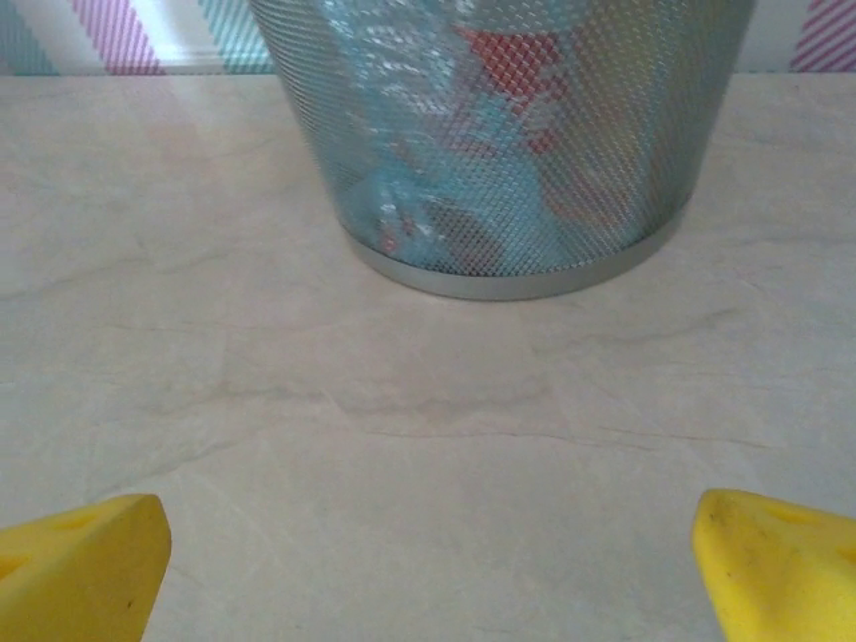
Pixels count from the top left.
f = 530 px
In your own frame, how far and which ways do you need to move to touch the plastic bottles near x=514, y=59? Looks like 2.6cm to the right, 7.4cm up and 11.3cm forward.
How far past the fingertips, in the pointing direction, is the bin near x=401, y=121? 12.8cm forward.
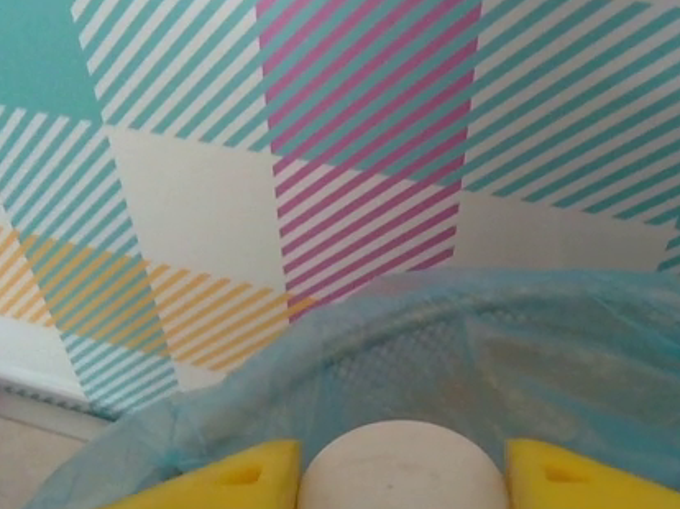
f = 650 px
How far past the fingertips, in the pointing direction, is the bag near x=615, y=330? 8.2cm forward.
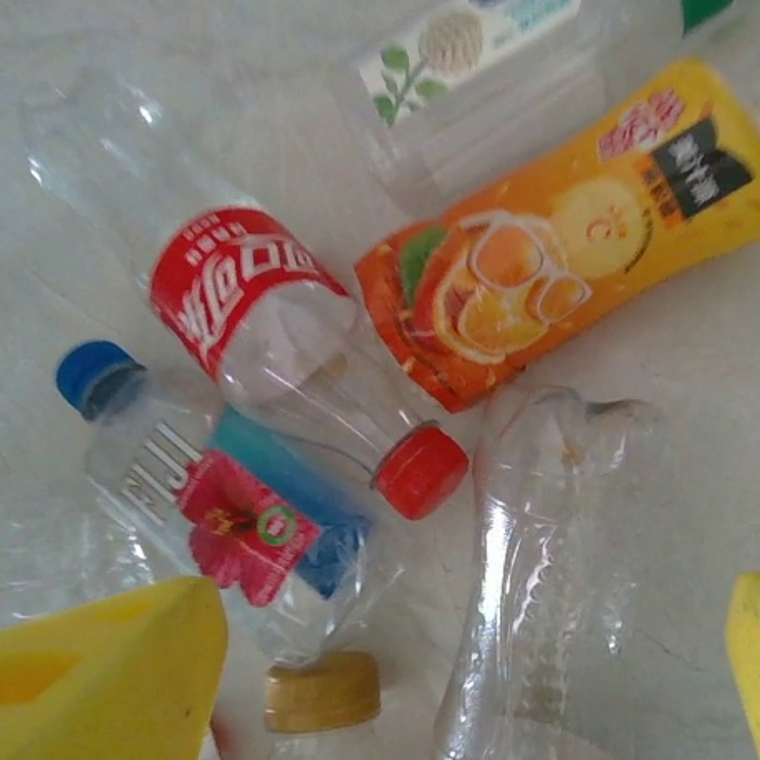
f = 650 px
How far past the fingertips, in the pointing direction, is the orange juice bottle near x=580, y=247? 11.8cm forward.
